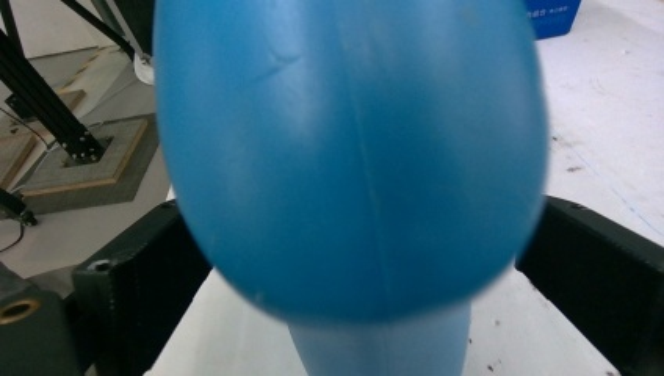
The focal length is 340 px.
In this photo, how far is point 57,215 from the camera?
4.177ft

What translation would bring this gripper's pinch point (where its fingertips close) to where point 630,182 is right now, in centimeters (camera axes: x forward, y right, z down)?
(9.6, 17.6, -1.0)

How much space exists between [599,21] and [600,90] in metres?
0.135

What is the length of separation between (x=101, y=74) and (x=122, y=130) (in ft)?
2.713

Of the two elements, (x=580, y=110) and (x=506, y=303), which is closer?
(x=506, y=303)

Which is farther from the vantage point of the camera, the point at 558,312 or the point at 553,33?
the point at 553,33

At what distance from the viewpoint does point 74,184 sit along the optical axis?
1.348m

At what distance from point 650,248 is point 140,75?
2.254m

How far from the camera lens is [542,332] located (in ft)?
0.520

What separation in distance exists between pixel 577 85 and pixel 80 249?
4.568ft

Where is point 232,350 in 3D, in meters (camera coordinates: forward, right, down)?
(0.176, -0.051, 0.084)

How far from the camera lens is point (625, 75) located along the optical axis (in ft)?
0.926

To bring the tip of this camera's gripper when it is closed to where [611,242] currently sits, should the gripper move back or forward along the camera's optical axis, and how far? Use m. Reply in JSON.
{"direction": "back", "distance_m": 0.045}

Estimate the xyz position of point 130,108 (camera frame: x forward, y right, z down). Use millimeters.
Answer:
(1717, -1018, -400)

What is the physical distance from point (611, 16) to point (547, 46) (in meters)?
0.092

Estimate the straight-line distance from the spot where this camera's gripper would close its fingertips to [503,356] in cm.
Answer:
10.8

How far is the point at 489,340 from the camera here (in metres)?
0.160

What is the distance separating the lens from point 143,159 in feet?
4.690

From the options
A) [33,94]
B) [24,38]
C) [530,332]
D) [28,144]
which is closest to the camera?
[530,332]

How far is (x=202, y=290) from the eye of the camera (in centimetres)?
20.3

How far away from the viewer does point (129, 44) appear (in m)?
1.874

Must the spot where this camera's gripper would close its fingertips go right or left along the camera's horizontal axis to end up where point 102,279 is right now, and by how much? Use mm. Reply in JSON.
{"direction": "left", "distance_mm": 47}

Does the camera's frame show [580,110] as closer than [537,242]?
No

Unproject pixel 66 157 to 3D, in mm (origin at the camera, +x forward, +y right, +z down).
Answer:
(1479, -1160, -132)

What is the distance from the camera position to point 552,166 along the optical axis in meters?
0.226

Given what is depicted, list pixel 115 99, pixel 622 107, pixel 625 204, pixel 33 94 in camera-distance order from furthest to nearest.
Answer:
pixel 115 99 > pixel 33 94 > pixel 622 107 > pixel 625 204

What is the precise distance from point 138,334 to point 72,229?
1.458 m
